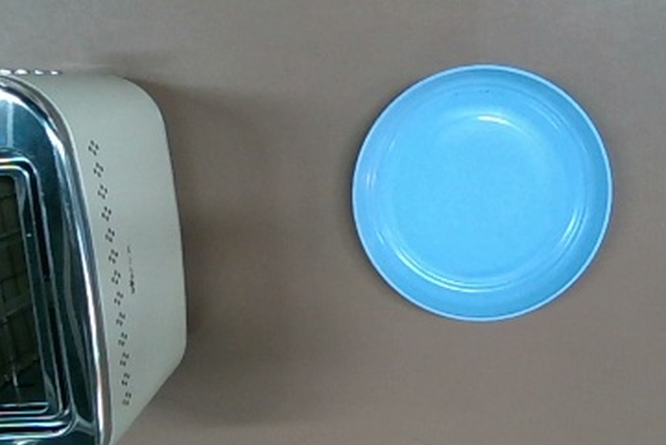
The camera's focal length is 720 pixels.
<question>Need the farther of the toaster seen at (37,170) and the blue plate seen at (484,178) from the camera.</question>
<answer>The blue plate.</answer>
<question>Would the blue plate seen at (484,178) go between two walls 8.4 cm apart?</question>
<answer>nope</answer>
